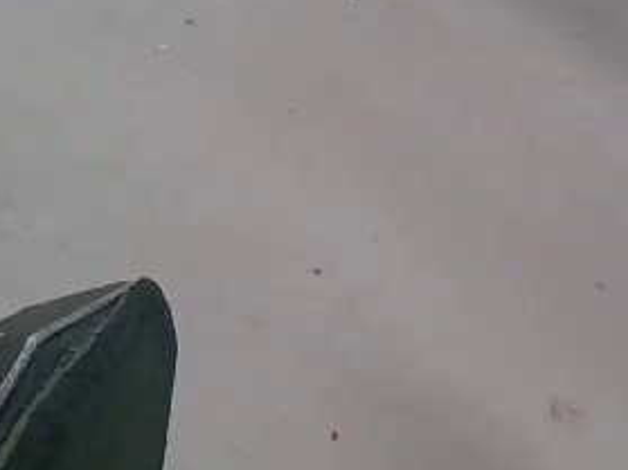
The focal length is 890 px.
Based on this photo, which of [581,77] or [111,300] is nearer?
[111,300]

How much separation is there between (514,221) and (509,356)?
0.126 feet

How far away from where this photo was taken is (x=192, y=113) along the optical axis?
190mm

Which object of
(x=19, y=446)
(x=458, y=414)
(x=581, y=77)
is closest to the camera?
(x=19, y=446)

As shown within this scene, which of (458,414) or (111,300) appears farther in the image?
(458,414)

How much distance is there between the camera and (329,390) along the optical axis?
0.469ft

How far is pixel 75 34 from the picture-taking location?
20.2 centimetres

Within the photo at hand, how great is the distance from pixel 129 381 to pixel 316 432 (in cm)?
5.5

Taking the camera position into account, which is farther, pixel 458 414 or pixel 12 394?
pixel 458 414

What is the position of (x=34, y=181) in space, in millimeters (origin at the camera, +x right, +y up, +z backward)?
(-50, 10, -165)

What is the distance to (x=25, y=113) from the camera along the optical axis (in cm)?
17.9

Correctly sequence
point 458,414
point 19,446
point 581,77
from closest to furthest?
1. point 19,446
2. point 458,414
3. point 581,77

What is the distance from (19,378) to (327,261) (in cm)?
9.7

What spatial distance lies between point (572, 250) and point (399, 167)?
0.132 ft

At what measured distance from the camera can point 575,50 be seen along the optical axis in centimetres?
24.6

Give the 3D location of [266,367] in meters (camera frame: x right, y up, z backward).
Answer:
(-0.007, -0.021, -0.144)

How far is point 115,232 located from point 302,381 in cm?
4.4

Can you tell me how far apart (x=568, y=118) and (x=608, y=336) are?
0.074 meters

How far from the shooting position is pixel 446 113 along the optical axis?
0.209 meters

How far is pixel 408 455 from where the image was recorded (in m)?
0.137

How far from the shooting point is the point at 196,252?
16.0cm

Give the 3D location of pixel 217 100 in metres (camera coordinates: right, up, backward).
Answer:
(-0.020, 0.029, -0.195)

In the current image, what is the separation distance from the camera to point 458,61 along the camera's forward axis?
229 mm
